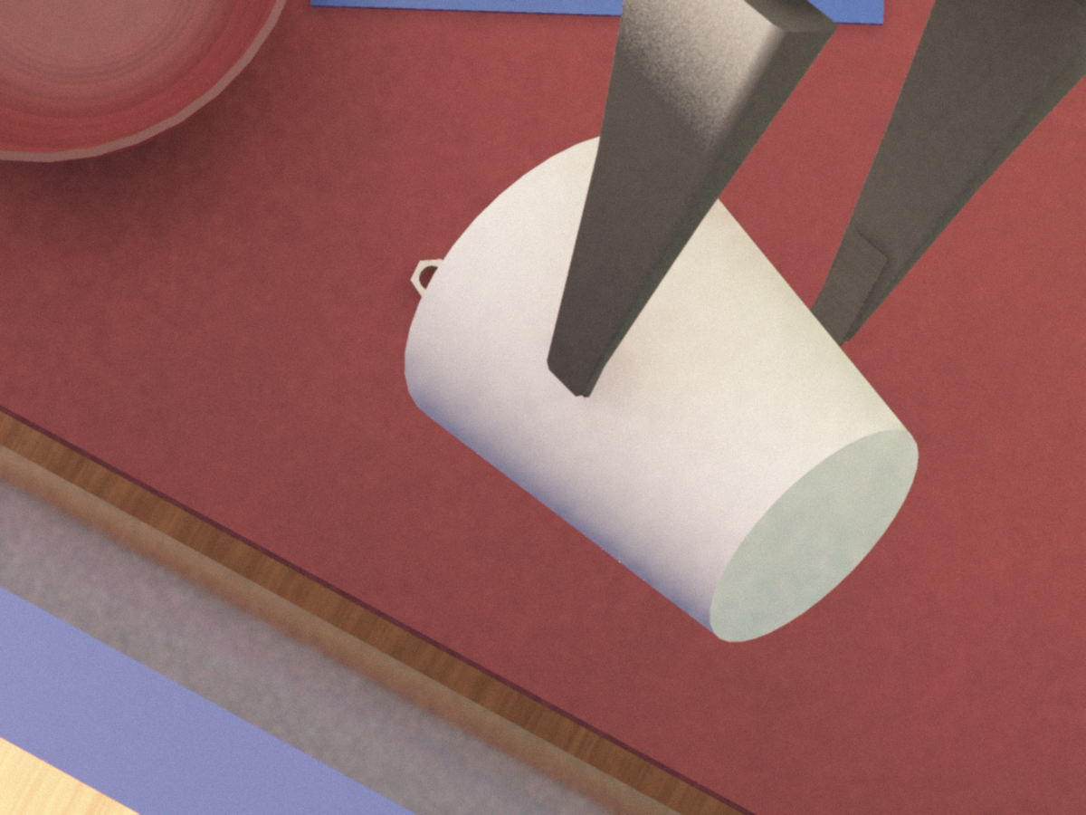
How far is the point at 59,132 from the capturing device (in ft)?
2.524

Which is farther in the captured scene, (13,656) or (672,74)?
(672,74)

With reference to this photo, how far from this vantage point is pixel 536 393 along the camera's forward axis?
51.1 cm

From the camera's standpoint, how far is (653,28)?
442mm

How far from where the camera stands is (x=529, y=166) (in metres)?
0.793

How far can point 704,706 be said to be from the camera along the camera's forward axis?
0.769 m

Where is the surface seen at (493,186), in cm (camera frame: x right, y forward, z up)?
(-1.7, 79.2, 7.8)

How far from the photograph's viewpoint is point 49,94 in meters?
0.787

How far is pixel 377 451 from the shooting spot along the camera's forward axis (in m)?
0.780

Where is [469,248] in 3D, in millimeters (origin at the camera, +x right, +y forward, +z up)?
(-17, 518, 37)

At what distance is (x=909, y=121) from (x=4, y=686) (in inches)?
10.90

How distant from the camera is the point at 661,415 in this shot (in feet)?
1.627

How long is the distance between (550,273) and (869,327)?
0.297 meters

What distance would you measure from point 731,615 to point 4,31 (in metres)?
0.409

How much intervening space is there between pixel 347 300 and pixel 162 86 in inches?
3.85

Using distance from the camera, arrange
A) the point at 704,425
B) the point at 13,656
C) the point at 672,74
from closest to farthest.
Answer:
1. the point at 13,656
2. the point at 672,74
3. the point at 704,425

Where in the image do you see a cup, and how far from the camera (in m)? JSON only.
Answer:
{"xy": [678, 417], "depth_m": 0.494}

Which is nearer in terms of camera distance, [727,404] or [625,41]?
[625,41]
